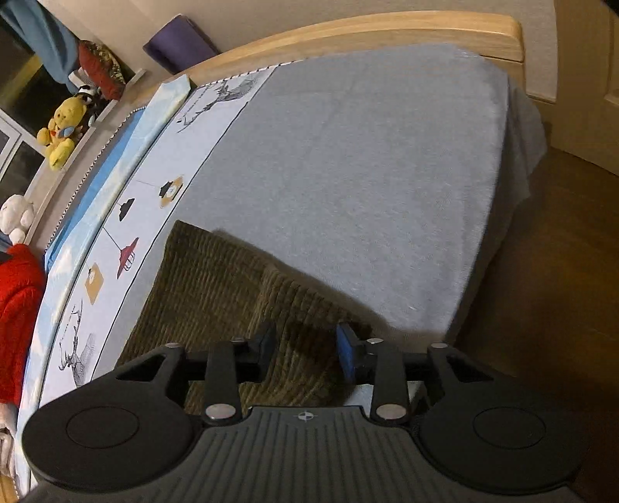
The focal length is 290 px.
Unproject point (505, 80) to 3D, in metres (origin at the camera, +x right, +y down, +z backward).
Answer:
(0.202, -0.183, -0.200)

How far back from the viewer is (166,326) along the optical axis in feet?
0.83

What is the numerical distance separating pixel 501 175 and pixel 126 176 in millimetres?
748

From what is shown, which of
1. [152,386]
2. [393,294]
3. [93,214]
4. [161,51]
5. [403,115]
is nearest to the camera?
[152,386]

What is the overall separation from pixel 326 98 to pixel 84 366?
1.854 ft

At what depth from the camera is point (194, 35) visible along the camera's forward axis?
877mm

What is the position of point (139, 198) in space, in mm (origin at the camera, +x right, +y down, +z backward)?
(-328, -120, -491)

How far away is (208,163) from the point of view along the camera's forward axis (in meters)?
0.39

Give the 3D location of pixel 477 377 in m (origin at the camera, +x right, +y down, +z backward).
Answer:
(0.050, 0.035, -0.069)

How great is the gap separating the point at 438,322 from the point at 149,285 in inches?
13.31

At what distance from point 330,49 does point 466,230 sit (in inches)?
13.81

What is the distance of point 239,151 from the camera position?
362 millimetres

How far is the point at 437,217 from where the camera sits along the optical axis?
0.627 ft

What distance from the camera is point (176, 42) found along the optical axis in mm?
849

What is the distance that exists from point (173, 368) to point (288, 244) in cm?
18.3

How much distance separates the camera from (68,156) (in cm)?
93.0

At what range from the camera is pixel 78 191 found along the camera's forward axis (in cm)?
97.7

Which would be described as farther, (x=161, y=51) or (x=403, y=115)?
(x=161, y=51)

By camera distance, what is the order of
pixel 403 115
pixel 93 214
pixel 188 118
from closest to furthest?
pixel 403 115 → pixel 188 118 → pixel 93 214

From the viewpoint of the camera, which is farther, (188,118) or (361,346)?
(188,118)

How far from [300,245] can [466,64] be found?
269mm

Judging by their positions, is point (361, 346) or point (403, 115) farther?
point (403, 115)

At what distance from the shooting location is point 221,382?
6.9 centimetres
